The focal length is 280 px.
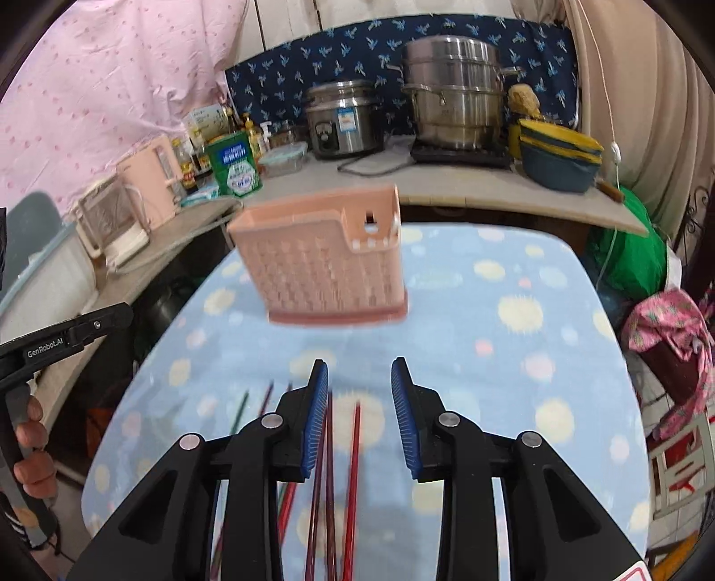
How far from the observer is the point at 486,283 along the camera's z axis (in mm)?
350

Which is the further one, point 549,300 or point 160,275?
point 160,275

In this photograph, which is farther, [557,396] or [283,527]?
[557,396]

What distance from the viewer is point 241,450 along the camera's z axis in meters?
0.06

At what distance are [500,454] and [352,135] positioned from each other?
865mm

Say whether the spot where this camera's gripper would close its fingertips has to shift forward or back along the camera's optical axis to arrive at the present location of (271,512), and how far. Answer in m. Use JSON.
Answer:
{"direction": "back", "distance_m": 0.082}

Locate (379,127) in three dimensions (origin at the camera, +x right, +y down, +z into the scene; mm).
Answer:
(66, -562, 774)

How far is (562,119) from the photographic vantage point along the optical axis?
0.59 metres

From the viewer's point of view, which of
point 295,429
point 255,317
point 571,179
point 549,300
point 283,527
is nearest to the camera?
point 295,429

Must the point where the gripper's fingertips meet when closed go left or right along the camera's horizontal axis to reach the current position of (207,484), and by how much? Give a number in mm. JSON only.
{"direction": "left", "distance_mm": 43}

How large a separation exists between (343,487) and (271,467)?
0.588 feet

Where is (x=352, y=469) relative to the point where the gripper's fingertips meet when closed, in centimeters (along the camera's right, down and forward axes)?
(-0.7, 10.9, 7.8)

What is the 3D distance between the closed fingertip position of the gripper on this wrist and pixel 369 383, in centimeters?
15.0

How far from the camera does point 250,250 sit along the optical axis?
288mm

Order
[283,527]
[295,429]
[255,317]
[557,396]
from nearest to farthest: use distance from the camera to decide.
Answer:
[295,429], [283,527], [557,396], [255,317]

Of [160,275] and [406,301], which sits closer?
[406,301]

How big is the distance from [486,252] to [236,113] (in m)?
1.27

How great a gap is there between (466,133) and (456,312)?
1.745 feet

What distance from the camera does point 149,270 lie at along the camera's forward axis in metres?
0.42

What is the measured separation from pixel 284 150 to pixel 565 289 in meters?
0.87

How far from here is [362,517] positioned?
0.17m

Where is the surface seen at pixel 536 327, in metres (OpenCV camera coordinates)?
(0.210, 0.033, 0.280)

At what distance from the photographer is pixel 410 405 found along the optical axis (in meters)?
0.09

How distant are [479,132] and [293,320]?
2.116 feet

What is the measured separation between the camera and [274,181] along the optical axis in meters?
0.74

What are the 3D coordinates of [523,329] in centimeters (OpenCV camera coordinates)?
(19.2, 3.4, 28.2)

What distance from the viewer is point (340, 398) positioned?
0.26 meters
